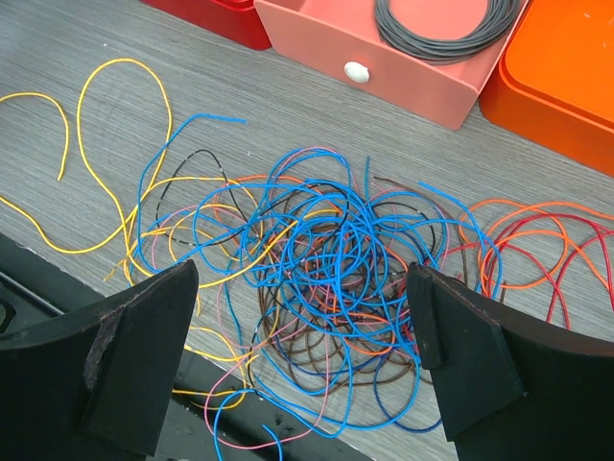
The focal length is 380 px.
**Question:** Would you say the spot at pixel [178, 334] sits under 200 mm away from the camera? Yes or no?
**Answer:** yes

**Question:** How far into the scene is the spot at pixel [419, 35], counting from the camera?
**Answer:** 31.6 cm

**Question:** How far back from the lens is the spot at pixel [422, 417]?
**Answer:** 28.0 cm

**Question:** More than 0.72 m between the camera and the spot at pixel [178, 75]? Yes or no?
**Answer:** no

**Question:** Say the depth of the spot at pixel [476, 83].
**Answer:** 30.9 cm

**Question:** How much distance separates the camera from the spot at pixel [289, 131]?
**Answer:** 33.5 cm

